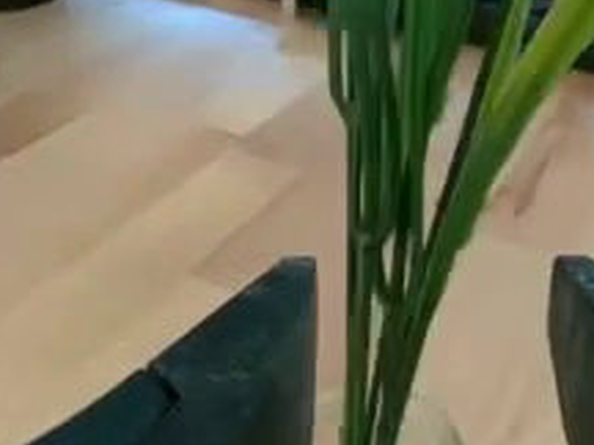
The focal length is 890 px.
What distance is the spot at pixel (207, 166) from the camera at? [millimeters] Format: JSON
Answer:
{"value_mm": 486}
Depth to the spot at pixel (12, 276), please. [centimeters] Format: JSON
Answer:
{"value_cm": 40.5}
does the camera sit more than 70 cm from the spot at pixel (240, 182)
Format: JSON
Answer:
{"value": false}
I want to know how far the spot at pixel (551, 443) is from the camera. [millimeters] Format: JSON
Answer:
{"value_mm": 332}
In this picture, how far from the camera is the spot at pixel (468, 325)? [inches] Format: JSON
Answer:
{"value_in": 15.1}
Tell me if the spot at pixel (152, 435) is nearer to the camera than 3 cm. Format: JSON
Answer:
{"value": false}
